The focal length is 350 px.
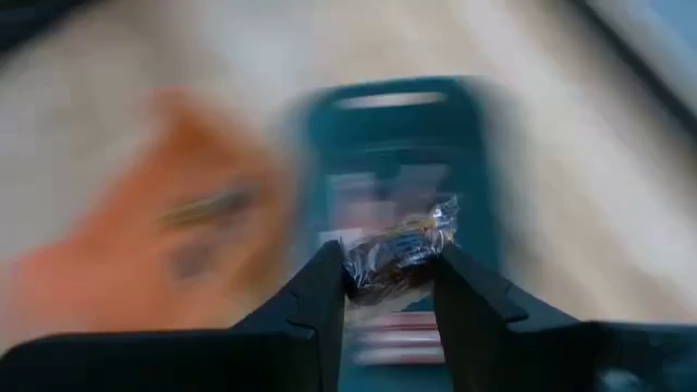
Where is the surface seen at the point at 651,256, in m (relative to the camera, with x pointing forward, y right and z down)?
(0.249, 0.211, 0.042)

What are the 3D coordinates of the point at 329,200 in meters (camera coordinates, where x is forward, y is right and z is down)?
(0.296, -0.022, 0.003)

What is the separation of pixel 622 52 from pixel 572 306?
19.8 centimetres

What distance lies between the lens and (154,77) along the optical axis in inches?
13.78

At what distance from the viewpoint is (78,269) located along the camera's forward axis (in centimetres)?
31.7

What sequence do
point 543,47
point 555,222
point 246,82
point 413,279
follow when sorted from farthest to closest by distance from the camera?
point 246,82 > point 543,47 > point 555,222 > point 413,279

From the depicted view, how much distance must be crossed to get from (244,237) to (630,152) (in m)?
0.312

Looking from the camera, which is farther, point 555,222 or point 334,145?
point 334,145

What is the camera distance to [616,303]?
24.8 centimetres

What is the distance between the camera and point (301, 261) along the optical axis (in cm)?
29.0

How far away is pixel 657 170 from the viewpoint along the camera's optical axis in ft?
0.850

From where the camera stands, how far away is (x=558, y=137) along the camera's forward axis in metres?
0.275

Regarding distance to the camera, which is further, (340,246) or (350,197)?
(350,197)

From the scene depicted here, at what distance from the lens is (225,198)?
31.2cm

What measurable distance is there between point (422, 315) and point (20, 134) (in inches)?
17.28

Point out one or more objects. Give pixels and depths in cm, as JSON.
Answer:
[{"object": "orange plastic bin", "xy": [163, 218], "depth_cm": 31.5}, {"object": "small dark brown candy", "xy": [398, 261], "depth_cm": 9.2}, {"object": "teal plastic bin", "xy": [393, 120], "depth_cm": 29.9}]

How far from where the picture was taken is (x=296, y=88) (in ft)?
1.055

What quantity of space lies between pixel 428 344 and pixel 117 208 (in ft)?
0.981
